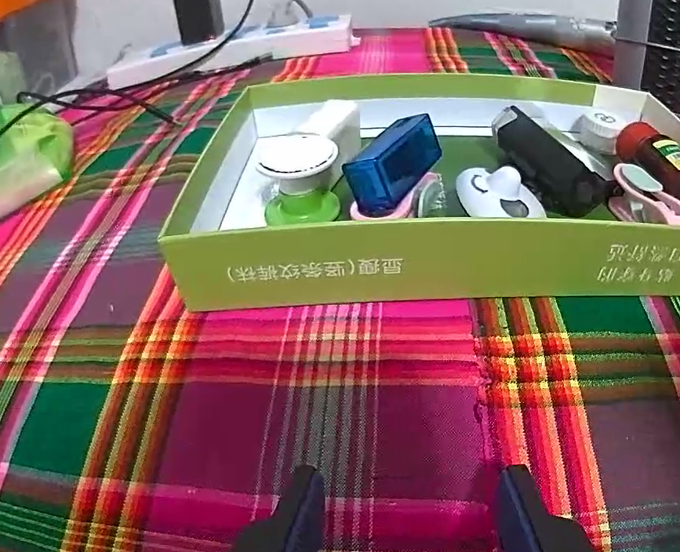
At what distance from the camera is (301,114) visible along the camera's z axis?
0.888 ft

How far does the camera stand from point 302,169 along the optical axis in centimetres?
18.1

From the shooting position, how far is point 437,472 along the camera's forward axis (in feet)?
0.40

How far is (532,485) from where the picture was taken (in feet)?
0.30

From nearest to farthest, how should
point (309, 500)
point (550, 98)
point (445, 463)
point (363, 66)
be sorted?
point (309, 500) → point (445, 463) → point (550, 98) → point (363, 66)

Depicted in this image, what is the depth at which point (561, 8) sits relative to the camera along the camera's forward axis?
0.56 m

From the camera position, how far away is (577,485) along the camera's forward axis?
0.11 metres

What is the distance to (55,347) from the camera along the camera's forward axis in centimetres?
17.5

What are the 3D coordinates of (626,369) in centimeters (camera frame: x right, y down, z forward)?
(9.4, 2.9, 13.7)

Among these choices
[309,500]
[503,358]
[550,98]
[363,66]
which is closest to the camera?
[309,500]

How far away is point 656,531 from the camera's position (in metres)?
0.10

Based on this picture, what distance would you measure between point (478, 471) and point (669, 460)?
6.1cm

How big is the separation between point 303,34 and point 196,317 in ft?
1.13

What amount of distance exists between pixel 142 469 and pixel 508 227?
135mm

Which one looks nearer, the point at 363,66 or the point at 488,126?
the point at 488,126

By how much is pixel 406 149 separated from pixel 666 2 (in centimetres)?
22.4

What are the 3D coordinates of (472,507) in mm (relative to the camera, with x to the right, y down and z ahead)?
(34, 60, 112)

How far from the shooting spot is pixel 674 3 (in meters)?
0.22

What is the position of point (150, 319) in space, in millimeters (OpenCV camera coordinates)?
(-74, 15, 178)

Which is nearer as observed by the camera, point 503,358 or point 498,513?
point 498,513

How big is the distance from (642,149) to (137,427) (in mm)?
250

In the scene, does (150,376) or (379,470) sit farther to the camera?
(150,376)

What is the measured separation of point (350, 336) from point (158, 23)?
632 millimetres
